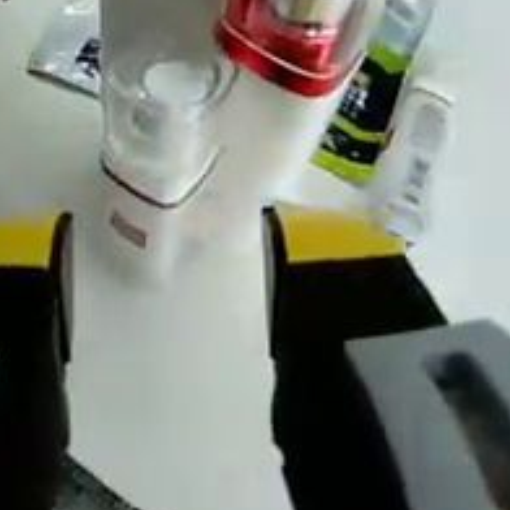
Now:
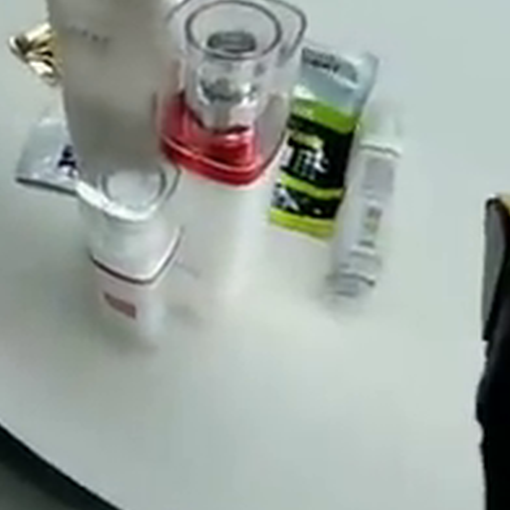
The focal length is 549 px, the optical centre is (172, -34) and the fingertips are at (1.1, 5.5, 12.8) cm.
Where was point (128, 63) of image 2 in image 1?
out of view
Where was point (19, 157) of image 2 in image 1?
[34, 46]
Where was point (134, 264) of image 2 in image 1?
[159, 181]
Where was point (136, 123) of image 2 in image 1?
[190, 6]
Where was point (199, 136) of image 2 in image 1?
[268, 26]
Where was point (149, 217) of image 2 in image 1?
[193, 121]
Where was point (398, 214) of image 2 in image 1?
[440, 173]
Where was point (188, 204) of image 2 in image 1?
[237, 116]
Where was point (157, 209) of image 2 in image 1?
[203, 113]
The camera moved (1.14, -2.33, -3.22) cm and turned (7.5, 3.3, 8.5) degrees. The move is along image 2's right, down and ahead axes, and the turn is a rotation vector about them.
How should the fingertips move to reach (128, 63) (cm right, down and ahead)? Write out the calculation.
Match in image 1: out of view, so can't triangulate
Depth by eye ≈ 17.9 cm
Right of the camera = (x - centre x) × depth / focal length = (128 - 172) × 17.9 / 549 = -1.4 cm
Down from the camera = (y - centre y) × depth / focal length = (63 - (-34)) × 17.9 / 549 = 3.2 cm
From the fingertips = (right, down, depth) - fingertips = (-1.4, 3.2, 17.9) - (1.1, 5.5, 12.8) = (-2.5, -2.3, 5.1) cm
Would closing now pinch that exact spot? no
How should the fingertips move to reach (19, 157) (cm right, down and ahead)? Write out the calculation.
Match in image 1: (34, 46)
Lens distortion: too large to triangulate
Depth by eye ≈ 30.6 cm
Right of the camera ≈ -9.2 cm
Down from the camera ≈ 11.5 cm
From the fingertips = (right, down, depth) - fingertips = (-9.2, 11.5, 30.6) - (1.1, 5.5, 12.8) = (-10.3, 6.0, 17.8) cm
Would closing now pinch that exact spot? no
